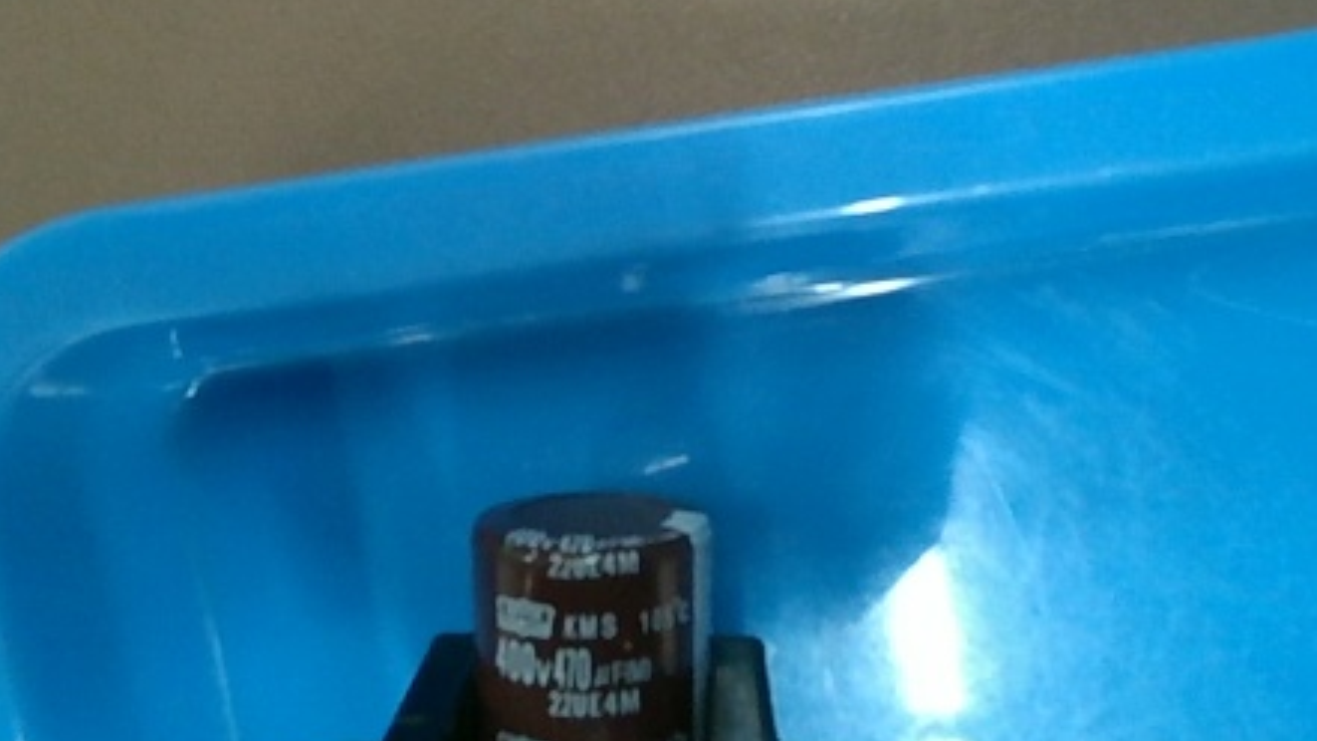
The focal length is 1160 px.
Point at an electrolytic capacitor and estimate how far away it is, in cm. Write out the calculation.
Location: (586, 709)
Opposite edges: (485, 712), (706, 712)
Size in pixels = 706 - 485 = 221 px
Actual size: about 2.6 cm
Depth = focal length * actual size / size in pixels = 1160 * 2.6 / 221 = 13.6 cm
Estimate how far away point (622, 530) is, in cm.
13.3
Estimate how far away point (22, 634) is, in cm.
14.0
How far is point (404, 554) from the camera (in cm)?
16.4
